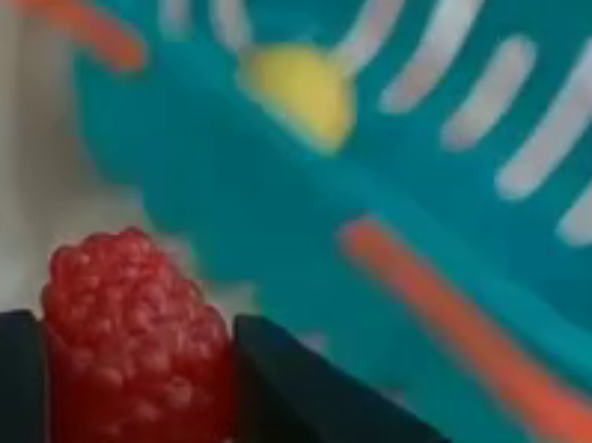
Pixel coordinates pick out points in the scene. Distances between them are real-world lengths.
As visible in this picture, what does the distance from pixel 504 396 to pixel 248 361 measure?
126mm

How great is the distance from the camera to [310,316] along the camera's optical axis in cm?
28.2

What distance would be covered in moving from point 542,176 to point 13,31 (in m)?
0.21

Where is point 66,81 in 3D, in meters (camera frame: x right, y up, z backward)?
(-0.089, 0.054, -0.365)

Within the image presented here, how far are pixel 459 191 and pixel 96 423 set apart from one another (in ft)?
0.91

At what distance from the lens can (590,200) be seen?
0.36m

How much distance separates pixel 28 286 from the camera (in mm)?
305

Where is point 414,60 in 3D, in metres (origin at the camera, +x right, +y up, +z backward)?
(0.043, 0.062, -0.390)

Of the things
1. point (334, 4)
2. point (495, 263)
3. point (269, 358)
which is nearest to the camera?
point (269, 358)

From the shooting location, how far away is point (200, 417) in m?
0.10

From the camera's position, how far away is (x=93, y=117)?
31.4 cm

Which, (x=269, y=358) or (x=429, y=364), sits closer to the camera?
(x=269, y=358)

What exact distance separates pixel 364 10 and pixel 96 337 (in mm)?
306

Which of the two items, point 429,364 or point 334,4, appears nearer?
point 429,364

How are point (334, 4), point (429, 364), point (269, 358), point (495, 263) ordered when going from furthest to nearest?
point (334, 4), point (495, 263), point (429, 364), point (269, 358)

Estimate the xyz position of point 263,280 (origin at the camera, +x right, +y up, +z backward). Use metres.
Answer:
(-0.011, -0.017, -0.290)

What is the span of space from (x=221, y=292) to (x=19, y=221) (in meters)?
0.07

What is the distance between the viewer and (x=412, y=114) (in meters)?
0.38

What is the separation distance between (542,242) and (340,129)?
78mm

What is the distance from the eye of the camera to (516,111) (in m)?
0.36

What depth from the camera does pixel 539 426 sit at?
210 mm

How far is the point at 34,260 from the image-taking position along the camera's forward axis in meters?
0.31
